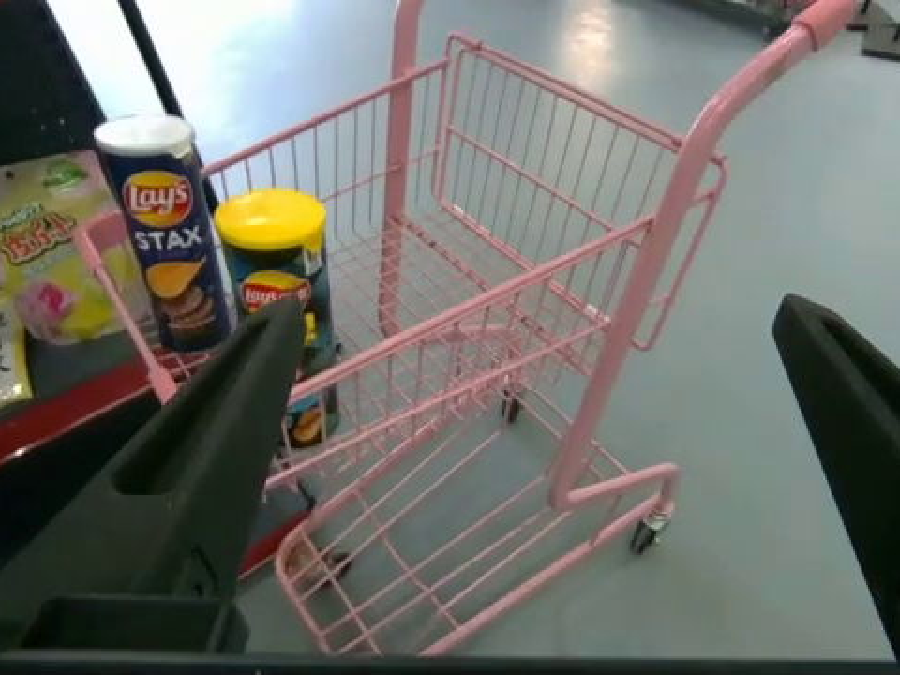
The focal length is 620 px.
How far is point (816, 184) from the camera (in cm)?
185.5
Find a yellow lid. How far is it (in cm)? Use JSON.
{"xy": [272, 218], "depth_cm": 39.4}
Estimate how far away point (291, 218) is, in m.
0.40
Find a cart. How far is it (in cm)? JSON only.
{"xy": [510, 195], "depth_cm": 182.6}
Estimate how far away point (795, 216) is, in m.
1.74
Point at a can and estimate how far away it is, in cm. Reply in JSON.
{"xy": [147, 150], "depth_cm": 46.1}
